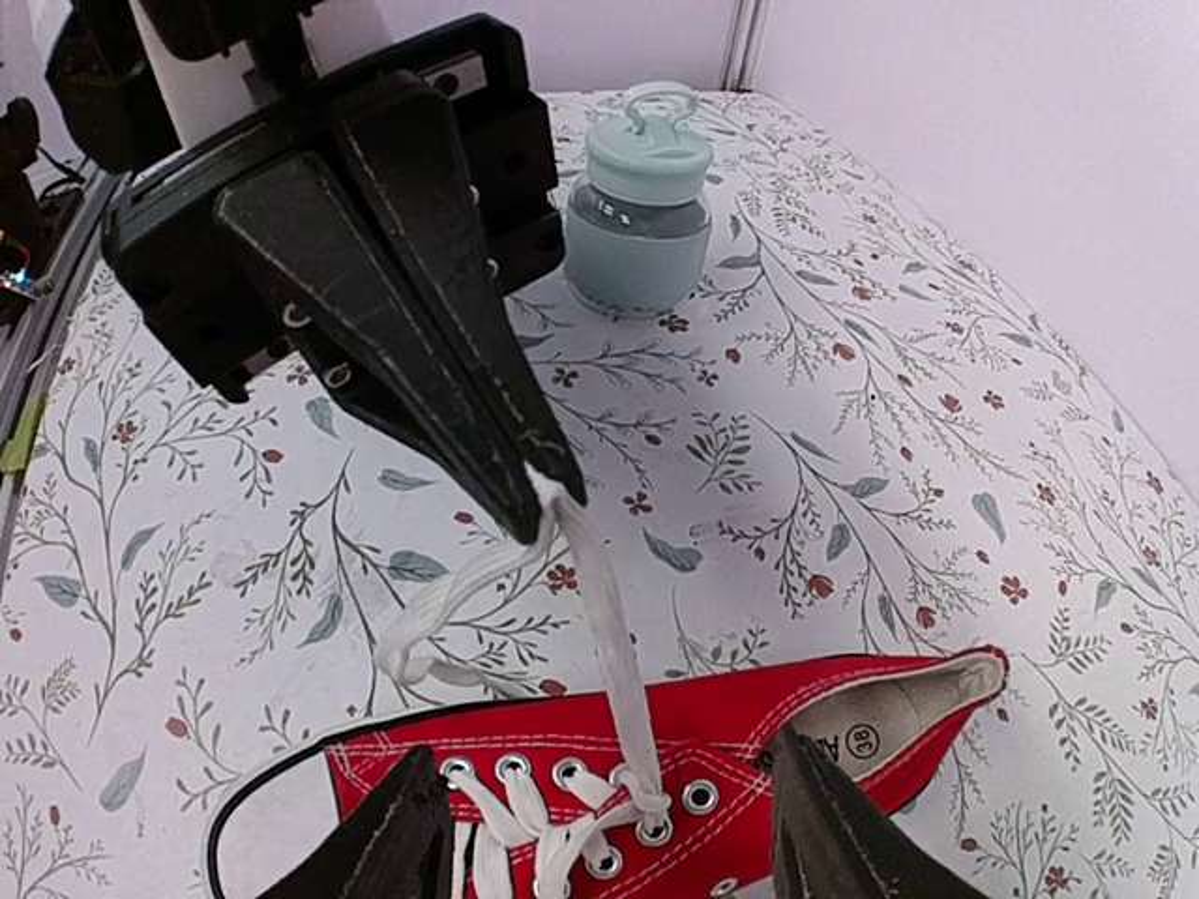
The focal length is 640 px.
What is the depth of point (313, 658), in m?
0.22
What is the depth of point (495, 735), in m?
0.17
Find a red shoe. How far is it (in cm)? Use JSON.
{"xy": [888, 716], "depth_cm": 20.0}
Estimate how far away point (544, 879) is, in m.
0.14
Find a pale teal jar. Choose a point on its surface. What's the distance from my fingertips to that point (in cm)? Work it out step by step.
Where the fingertips would meet: pixel (610, 771), depth ≈ 9.3 cm
Pale teal jar: pixel (639, 220), depth ≈ 31.1 cm
Forward = object depth - fingertip depth = 31.1 - 9.3 = 21.8 cm
Right of the fingertips ≈ 1.8 cm
Down from the fingertips ≈ -16.7 cm
Distance = sqrt(forward^2 + right^2 + down^2) = sqrt(21.8^2 + 1.8^2 + (-16.7)^2) = 27.5 cm
